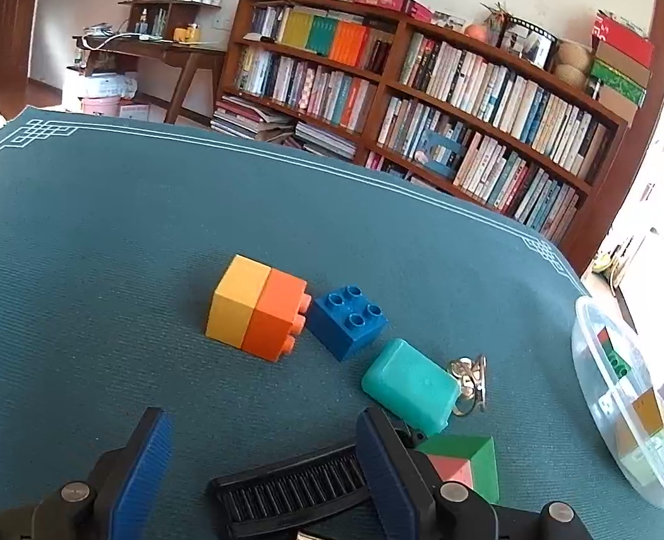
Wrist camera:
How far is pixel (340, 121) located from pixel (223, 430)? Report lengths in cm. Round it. About 150cm.
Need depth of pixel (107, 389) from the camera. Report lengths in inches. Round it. About 5in.
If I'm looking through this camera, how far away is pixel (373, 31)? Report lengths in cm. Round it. About 130cm.
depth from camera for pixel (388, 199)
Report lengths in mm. About 422mm.
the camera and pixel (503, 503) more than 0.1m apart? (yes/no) Yes.
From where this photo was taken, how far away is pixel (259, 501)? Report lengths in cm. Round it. About 12cm.
